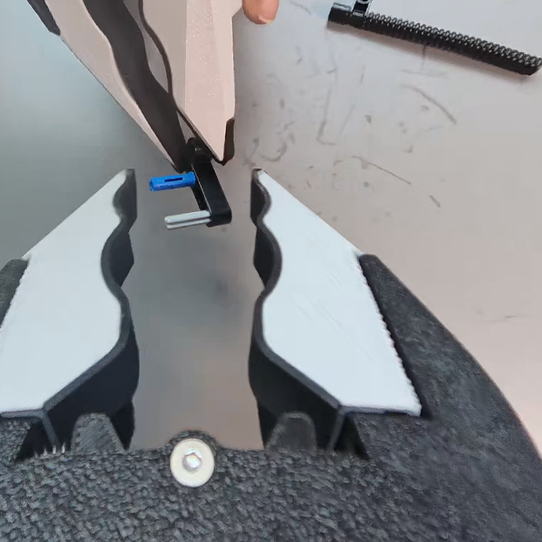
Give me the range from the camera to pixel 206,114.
The estimated depth of pixel 206,114 from the camera is 11.6 cm.
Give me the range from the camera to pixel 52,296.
The estimated depth of pixel 52,296 from the camera is 7.6 cm.
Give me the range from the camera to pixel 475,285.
The estimated depth of pixel 475,285 from the camera is 17.7 cm.
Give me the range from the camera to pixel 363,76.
The estimated depth of pixel 363,76 from the camera is 17.5 cm.
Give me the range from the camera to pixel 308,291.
The estimated depth of pixel 308,291 from the camera is 8.9 cm.
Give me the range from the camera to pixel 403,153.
The estimated depth of pixel 403,153 from the camera is 17.6 cm.
